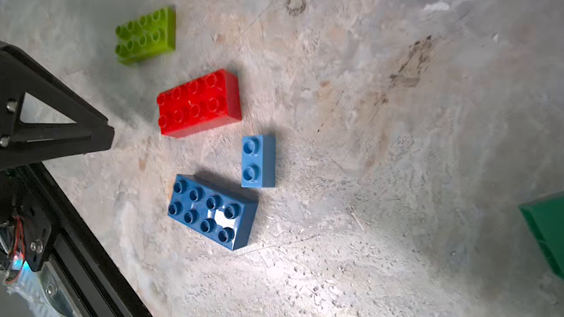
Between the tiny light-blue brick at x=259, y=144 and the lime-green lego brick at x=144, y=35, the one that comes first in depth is the tiny light-blue brick.
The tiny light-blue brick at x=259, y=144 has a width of 21 mm.
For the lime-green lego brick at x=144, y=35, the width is 34 mm.
